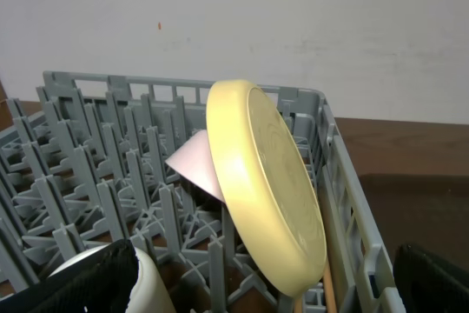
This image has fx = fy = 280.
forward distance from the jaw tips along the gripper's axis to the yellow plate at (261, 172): 7 cm
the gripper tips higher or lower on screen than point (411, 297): higher
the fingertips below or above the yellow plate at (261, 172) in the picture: below
